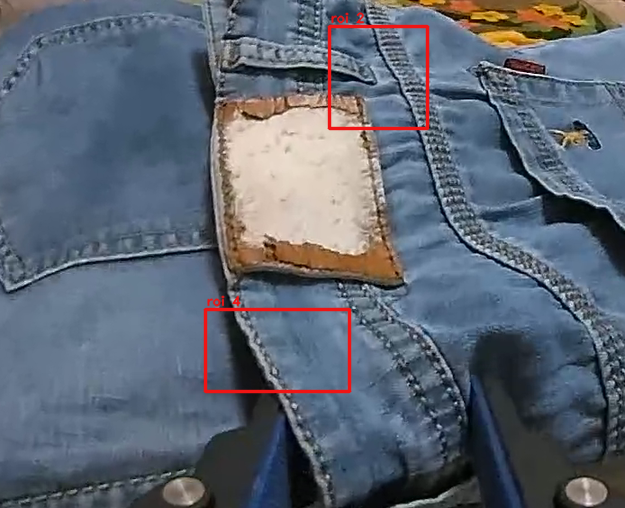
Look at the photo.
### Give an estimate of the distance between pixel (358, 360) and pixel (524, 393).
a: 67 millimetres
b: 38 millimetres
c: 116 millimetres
b

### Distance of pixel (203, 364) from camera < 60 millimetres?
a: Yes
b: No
b

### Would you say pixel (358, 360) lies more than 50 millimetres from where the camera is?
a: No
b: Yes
b

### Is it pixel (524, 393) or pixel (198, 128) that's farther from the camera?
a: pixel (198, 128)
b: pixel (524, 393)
a

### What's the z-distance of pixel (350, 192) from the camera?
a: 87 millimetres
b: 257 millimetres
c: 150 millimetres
c

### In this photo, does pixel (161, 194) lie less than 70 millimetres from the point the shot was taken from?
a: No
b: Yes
a

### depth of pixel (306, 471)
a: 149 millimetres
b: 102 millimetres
b

